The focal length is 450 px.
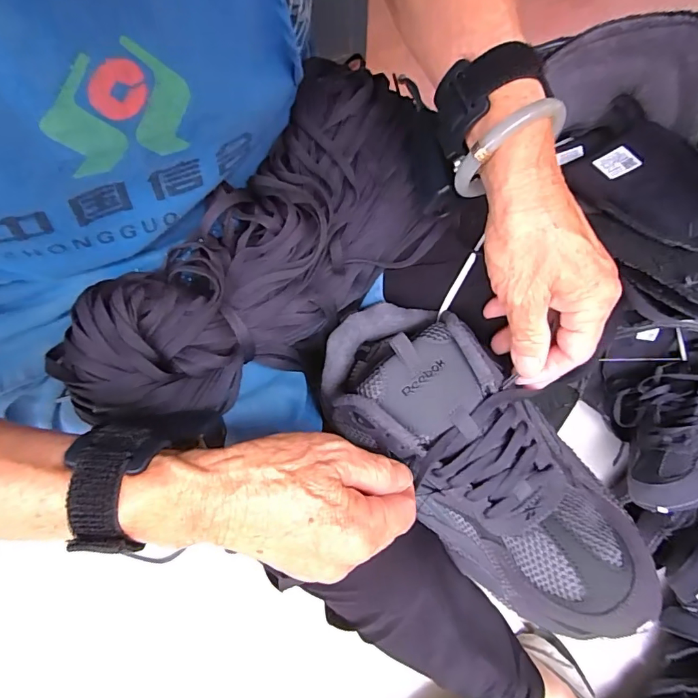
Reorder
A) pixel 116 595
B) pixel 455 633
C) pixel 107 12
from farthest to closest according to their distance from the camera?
1. pixel 116 595
2. pixel 455 633
3. pixel 107 12

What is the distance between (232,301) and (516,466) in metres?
0.21

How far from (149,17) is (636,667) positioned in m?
0.83

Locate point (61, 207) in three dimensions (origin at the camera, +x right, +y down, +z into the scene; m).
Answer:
(-0.142, -0.070, 0.227)

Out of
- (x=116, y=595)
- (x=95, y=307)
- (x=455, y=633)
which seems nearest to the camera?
(x=95, y=307)

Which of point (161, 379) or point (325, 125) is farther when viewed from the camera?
point (325, 125)

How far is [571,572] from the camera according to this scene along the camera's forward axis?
0.812ft

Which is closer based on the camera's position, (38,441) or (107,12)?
(107,12)

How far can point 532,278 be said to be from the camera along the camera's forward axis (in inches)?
9.39

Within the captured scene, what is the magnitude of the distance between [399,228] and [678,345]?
0.53 meters

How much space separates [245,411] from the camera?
1.033ft

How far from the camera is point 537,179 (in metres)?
0.23

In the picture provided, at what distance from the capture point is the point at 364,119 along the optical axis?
13.10 inches

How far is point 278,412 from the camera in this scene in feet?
1.04

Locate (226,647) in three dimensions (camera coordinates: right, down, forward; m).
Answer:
(-0.173, 0.423, 0.644)

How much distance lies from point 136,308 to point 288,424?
0.12 m

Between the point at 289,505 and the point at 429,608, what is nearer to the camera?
the point at 289,505

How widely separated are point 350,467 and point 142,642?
0.60 m

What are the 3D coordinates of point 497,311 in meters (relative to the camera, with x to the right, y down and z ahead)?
(0.101, -0.025, 0.305)

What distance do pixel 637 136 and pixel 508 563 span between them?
1.125 ft

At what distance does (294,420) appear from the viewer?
0.32 meters

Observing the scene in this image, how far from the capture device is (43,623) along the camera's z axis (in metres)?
0.61

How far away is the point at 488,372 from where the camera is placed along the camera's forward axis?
0.920ft
